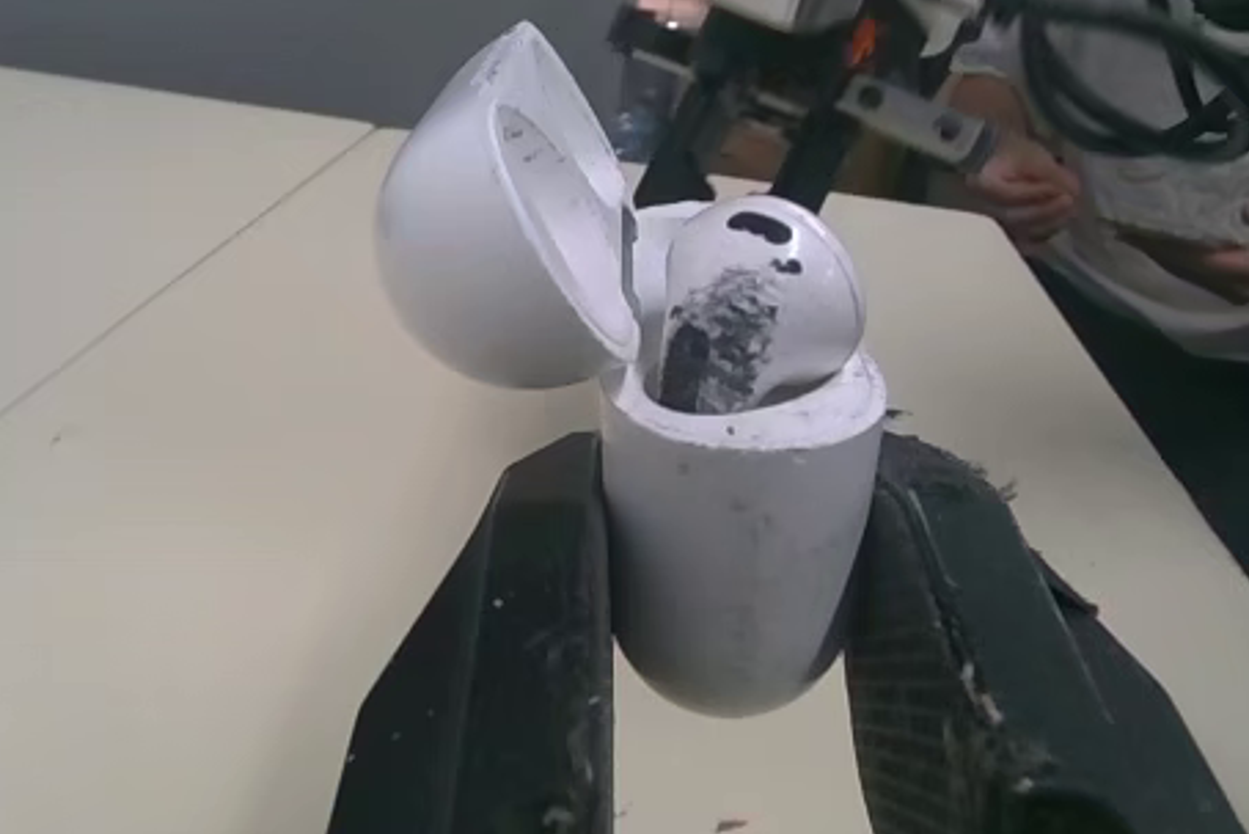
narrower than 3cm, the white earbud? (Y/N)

Y

